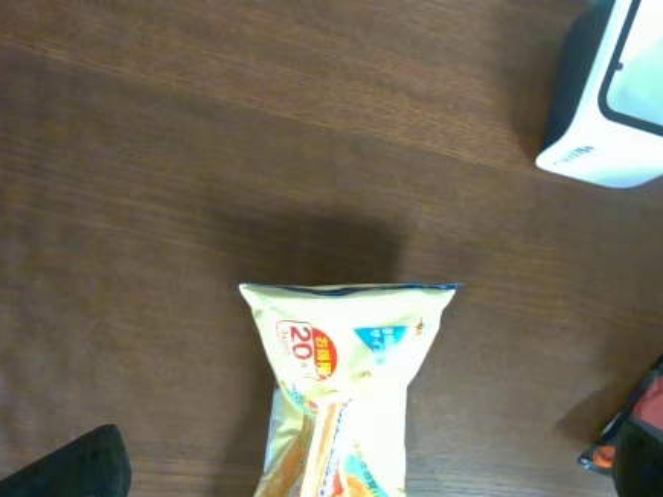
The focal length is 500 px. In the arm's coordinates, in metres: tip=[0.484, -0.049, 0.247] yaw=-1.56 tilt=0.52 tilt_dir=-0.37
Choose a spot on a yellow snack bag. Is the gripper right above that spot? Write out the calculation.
Yellow snack bag: pixel (348, 334)
Going straight down, the gripper lands at: (304, 343)
Offset right in the image ≈ 0.025 m
Offset up in the image ≈ 0.005 m
Image right, in the arm's axes = (cos(yaw), sin(yaw)) = (cos(-1.56), sin(-1.56)) = (0.011, -1.000)
Image up, in the arm's axes = (-sin(yaw), cos(yaw)) = (1.000, 0.011)
Move = offset right × image right + offset up × image up = 0.025 × (0.011, -1.000) + 0.005 × (1.000, 0.011) = (0.005, -0.025) m
New position = tip + move = (0.484, -0.049) + (0.005, -0.025) = (0.489, -0.074) m
Length of the move = √(0.005² + (-0.025)²) = 0.025 m
Lined up (within 0.02 m)? 0.025 ≥ 0.02, so no
